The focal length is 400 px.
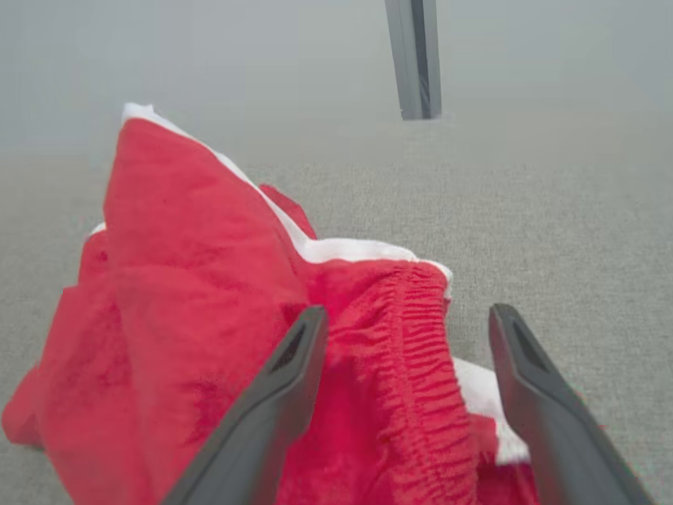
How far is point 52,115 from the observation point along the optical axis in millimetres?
822

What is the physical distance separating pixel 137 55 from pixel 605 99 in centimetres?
73.6

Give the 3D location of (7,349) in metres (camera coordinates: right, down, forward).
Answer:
(-0.170, 0.051, 0.229)

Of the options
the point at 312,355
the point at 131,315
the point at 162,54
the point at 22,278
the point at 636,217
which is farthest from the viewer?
the point at 162,54

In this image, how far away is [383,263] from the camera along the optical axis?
0.14 meters

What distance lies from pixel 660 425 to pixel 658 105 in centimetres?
63.7

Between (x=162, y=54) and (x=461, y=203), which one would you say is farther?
(x=162, y=54)

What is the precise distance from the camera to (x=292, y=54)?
649 millimetres

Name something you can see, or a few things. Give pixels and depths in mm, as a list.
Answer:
- red garment (198, 281): 127 mm

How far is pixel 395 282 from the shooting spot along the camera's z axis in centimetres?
12.9

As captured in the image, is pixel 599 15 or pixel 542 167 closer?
pixel 542 167

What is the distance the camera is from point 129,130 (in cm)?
16.5

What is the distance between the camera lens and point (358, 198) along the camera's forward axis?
0.27 meters

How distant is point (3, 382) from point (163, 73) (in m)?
0.63

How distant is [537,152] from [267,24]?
50.2cm

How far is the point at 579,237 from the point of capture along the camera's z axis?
0.640 ft

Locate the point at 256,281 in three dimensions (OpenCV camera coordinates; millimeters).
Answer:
(-24, 9, 125)

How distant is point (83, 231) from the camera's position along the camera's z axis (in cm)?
30.7
